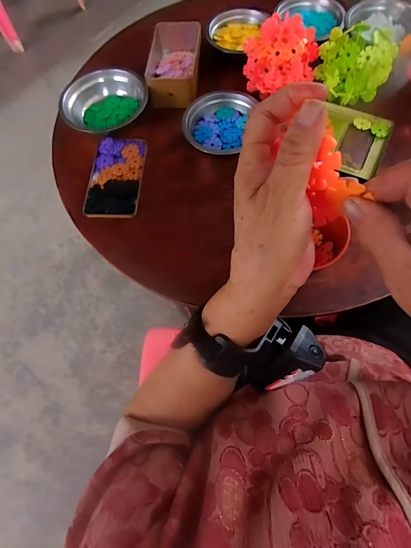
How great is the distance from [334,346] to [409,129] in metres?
0.42

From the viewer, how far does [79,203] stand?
51.0 cm

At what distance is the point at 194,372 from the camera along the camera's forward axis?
243 mm

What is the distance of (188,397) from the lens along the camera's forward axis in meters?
0.24

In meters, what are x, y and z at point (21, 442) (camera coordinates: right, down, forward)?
(-0.533, 0.488, 0.852)

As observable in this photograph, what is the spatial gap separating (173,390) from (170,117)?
0.53m

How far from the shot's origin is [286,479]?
0.18m

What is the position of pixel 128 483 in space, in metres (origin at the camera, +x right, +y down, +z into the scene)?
(-0.054, 0.148, 0.208)

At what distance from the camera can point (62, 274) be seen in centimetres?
102.9

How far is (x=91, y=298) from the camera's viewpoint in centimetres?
101.3

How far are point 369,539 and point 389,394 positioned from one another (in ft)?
0.39

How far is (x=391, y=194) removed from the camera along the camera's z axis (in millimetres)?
158

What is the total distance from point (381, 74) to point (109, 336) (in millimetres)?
923

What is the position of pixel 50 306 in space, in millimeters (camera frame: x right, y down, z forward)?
(-539, 112, 1023)

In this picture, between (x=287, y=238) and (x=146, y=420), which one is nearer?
(x=287, y=238)

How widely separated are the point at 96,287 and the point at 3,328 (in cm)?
32.3

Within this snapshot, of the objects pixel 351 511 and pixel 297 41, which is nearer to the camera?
pixel 351 511

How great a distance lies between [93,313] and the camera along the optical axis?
3.168ft

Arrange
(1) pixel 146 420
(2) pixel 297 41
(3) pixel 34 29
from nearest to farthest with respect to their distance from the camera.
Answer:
(1) pixel 146 420 < (2) pixel 297 41 < (3) pixel 34 29

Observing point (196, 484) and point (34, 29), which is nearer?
point (196, 484)

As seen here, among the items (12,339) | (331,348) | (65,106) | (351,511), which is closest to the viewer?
(351,511)

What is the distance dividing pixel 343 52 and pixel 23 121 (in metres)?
1.31

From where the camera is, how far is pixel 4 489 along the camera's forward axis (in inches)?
31.93
